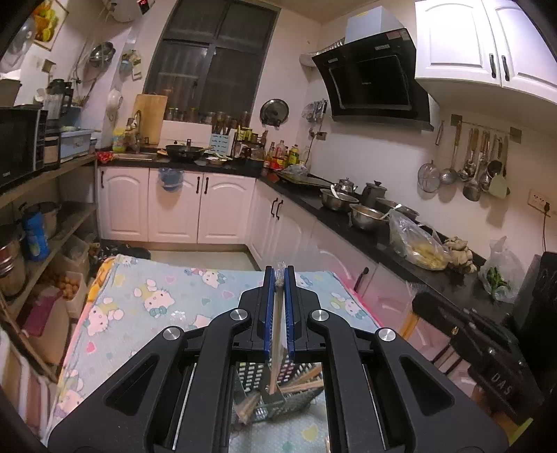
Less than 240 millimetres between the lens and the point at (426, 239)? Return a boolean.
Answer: False
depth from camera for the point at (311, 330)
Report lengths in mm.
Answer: Roughly 72 millimetres.
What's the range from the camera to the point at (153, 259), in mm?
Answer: Depth: 1408 millimetres.
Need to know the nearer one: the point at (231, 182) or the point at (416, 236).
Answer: The point at (416, 236) is closer to the camera.
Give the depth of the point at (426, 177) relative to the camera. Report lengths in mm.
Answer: The point at (426, 177) sits about 914 millimetres away.
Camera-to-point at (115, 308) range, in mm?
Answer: Roughly 363 millimetres.
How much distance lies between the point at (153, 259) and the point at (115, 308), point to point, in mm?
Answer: Around 1189 millimetres, point to point.
